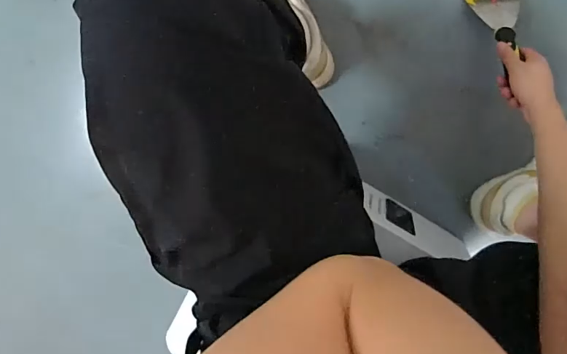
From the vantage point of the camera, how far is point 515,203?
0.58 m

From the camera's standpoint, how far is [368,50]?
2.132 ft

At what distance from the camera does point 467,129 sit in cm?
65.2

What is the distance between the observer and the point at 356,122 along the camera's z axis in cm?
67.8

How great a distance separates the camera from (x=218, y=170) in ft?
0.89

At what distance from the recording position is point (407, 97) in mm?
658

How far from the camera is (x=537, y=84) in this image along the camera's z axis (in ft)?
1.50

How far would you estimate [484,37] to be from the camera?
0.61 meters

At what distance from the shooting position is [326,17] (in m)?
0.65
